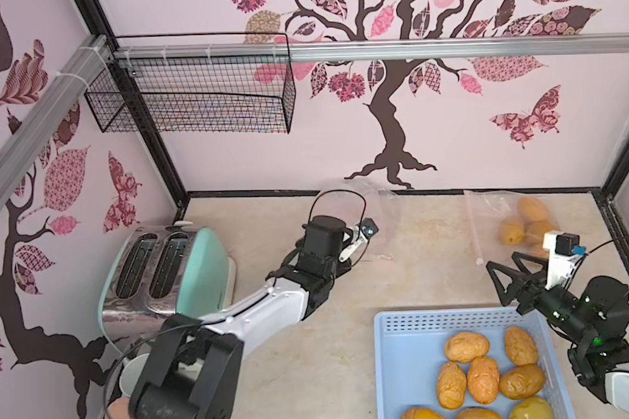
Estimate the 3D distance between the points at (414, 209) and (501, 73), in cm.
39.2
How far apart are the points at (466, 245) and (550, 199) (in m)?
0.29
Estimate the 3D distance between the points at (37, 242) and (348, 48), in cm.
67.3
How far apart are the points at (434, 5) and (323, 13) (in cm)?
22.2
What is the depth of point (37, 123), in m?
0.72
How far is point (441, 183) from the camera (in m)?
1.26
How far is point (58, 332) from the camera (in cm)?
80.5
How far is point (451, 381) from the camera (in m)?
0.85
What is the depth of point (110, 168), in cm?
96.0
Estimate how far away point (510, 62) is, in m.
1.01
